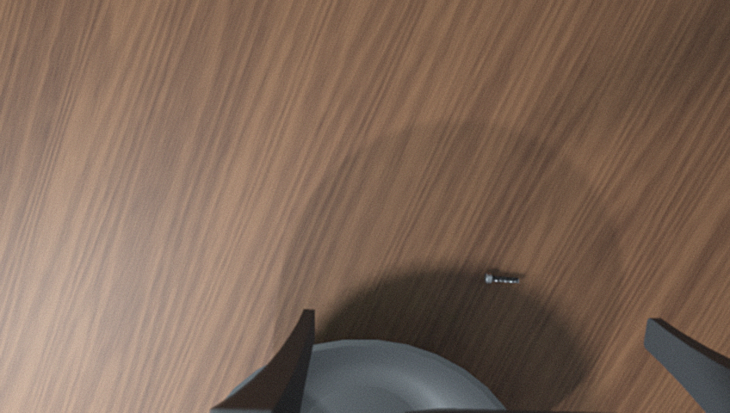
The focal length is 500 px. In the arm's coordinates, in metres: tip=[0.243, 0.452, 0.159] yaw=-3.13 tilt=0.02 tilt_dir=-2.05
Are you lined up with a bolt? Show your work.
Bolt: at (501, 279)
Where the gripper would land: (438, 245)
Gap right in the image: about 0.034 m
Gap up in the image: about -0.016 m
Image right, in the arm's axes = (cos(yaw), sin(yaw)) = (cos(-3.13), sin(-3.13)) = (-1.000, -0.012)
Image up, in the arm's axes = (-sin(yaw), cos(yaw)) = (0.012, -1.000)
Move = gap right * image right + gap up * image up = 0.034 * (-1.000, -0.012) + (-0.016) * (0.012, -1.000) = (-0.034, 0.016) m
New position = tip + move = (0.243, 0.452) + (-0.034, 0.016) = (0.209, 0.468) m
Length of the move = sqrt((-0.034)^2 + 0.016^2) = 0.038 m
Lined up (within 0.02 m)? 0.038 >= 0.02, so no
